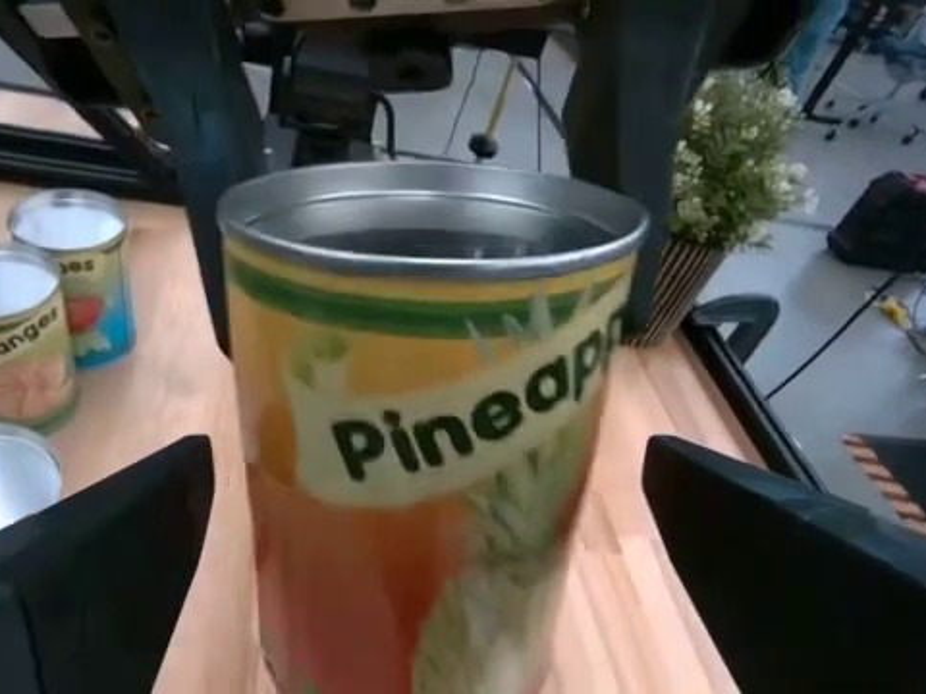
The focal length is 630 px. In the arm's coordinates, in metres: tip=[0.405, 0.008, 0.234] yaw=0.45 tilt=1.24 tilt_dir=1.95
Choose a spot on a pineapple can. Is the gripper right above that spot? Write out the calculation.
Pineapple can: at (429, 278)
Going straight down, the gripper lands: below the picture
Error right in the picture ≈ -0.013 m
Error up in the picture ≈ -0.009 m, ignoring height (the point only appears above the landing spot because of the viewpoint)
Picture right, in the arm's axes = (cos(yaw), sin(yaw)) = (cos(0.45), sin(0.45)) = (0.900, 0.435)
Picture up, in the arm's axes = (-sin(yaw), cos(yaw)) = (-0.435, 0.900)
Move = error right × picture right + error up × picture up = -0.013 × (0.900, 0.435) + (-0.009) × (-0.435, 0.900) = (-0.008, -0.014) m
Target = tip + move = (0.405, 0.008) + (-0.008, -0.014) = (0.397, -0.006) m
Length of the move = √((-0.008)² + (-0.014)²) = 0.016 m
Lined up (within 0.02 m)? 0.016 < 0.02, so yes
